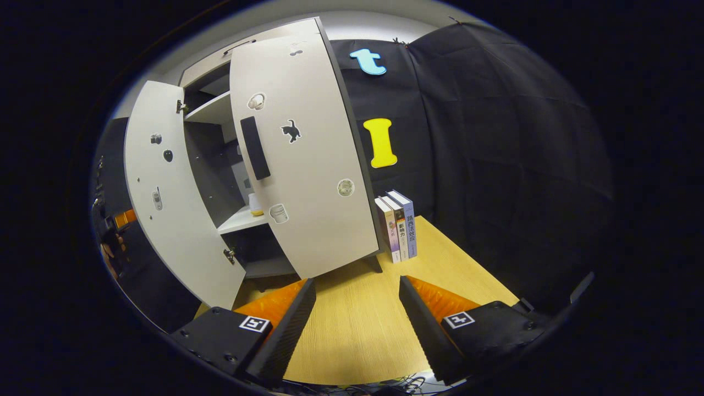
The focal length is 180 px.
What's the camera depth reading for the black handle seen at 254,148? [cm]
30.7cm, roughly.

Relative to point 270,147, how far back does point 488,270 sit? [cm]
My estimate is 39.8cm.

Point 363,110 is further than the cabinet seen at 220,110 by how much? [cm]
Point 363,110 sits 38.3cm further back.

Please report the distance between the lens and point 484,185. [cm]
About 70.3cm from the camera.

